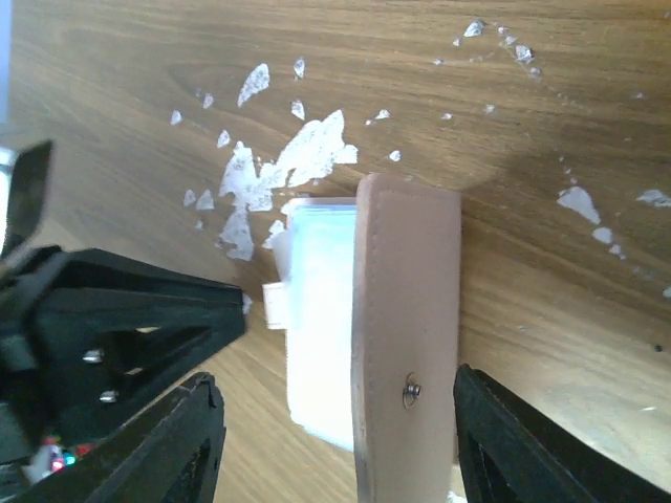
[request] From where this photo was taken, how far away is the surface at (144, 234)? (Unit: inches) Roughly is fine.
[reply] 11 inches.
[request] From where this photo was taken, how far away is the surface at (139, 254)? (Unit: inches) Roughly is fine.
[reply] 12 inches.
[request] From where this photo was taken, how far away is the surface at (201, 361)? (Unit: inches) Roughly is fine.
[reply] 7 inches.
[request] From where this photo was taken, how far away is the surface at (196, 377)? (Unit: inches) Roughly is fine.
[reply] 3 inches.
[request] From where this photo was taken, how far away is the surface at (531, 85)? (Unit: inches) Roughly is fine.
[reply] 5 inches.
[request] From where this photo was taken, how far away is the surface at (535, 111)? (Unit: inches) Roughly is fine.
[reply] 5 inches.
